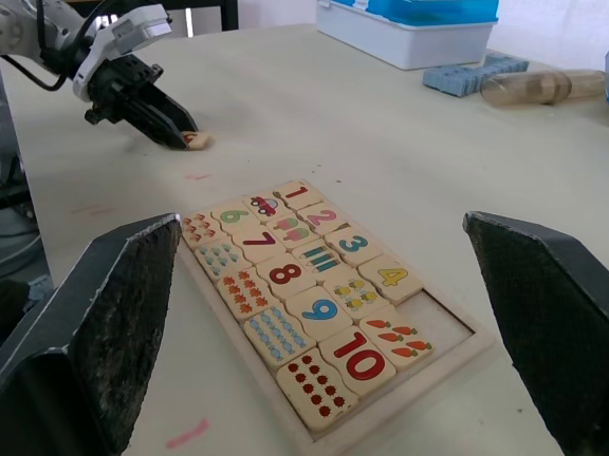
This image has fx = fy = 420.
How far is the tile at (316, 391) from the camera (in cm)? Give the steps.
Actual span ≈ 3.6 cm
Edges: (293, 361), (337, 418)
Span in pixels = √((337 − 293)² + (418 − 361)²) = 72 px
Distance from the camera = focal length × actual span ÷ span in pixels = 420 × 3.6 ÷ 72 = 21.0 cm
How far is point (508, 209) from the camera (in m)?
0.335
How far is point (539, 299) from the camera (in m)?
0.074
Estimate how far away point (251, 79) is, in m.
0.589
